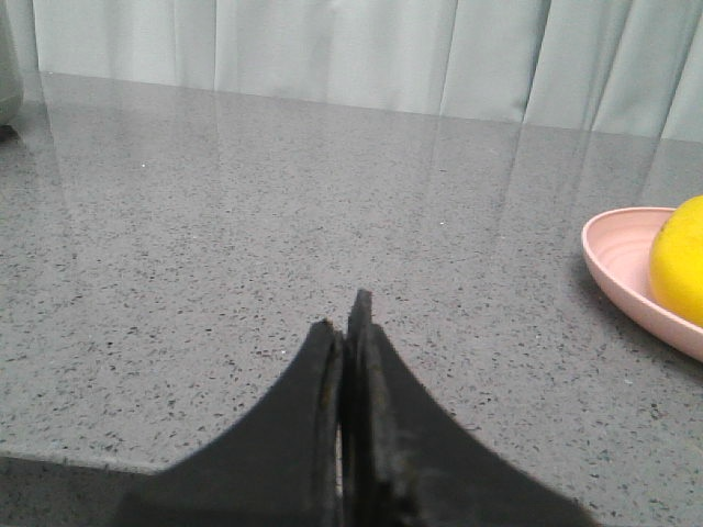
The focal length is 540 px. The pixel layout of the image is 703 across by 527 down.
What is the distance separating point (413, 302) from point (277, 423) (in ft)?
0.734

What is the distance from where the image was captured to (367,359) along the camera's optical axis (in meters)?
0.101

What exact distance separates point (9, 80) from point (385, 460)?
1.764 feet

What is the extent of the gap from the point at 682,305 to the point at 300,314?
0.621 ft

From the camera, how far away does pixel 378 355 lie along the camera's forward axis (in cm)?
10.2

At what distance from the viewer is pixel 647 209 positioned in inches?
15.02

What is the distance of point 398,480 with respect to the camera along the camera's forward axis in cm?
6.4

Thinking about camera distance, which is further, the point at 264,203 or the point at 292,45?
the point at 292,45

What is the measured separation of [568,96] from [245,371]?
655 mm

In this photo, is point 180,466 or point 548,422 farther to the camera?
point 548,422

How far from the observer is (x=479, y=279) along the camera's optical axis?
0.325 metres

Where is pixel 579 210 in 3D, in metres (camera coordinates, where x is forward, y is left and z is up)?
(0.453, -0.190, 0.024)

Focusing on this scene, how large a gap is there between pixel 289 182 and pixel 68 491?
303mm

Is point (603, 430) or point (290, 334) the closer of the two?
point (603, 430)

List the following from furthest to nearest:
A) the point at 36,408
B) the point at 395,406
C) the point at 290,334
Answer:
the point at 290,334 > the point at 36,408 > the point at 395,406

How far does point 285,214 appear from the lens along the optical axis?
0.389 m

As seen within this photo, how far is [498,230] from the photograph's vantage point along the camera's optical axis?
0.398 m

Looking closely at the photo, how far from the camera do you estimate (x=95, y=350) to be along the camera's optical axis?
0.236 metres

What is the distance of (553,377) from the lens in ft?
0.808

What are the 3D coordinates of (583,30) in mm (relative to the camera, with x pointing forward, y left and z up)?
(695, -296, 267)

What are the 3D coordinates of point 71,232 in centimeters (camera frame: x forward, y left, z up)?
(33.5, 17.3, 0.4)

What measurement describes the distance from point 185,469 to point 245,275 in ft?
0.810

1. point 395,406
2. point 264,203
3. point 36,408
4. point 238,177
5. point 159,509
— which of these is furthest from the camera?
point 238,177
